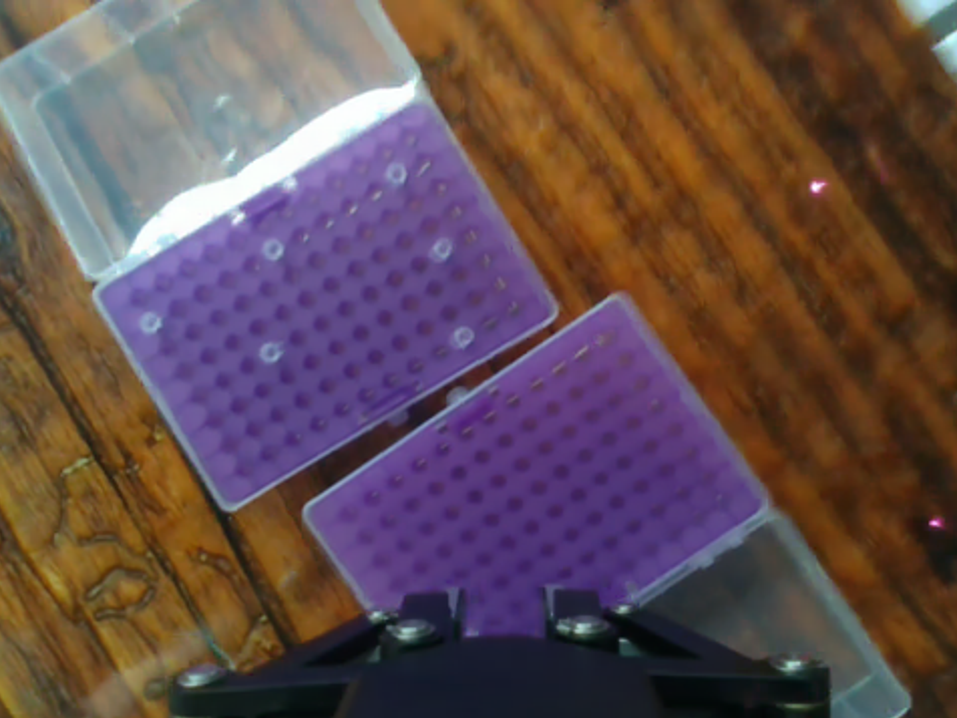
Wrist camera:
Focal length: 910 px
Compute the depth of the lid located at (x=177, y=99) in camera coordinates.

Around 327 mm.

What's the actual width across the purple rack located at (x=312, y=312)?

I'd say 80 mm.

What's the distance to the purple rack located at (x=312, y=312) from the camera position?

283 mm or so.

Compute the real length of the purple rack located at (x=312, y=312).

It's about 123 mm long.

